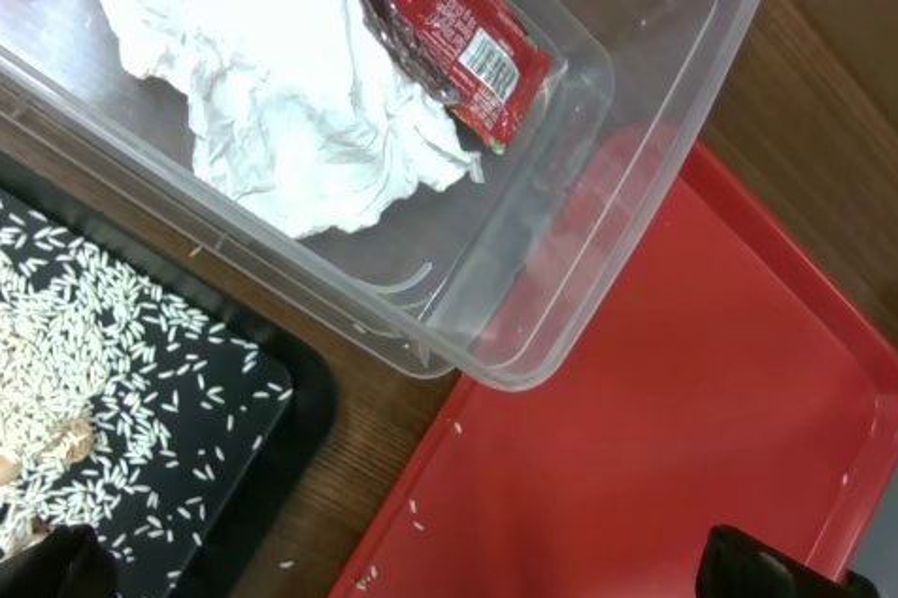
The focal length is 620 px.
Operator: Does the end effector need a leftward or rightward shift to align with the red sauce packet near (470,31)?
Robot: right
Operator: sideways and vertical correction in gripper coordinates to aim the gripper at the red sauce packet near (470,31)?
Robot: 2.8 cm right / 7.7 cm up
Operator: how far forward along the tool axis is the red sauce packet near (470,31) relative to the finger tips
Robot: ~22.5 cm
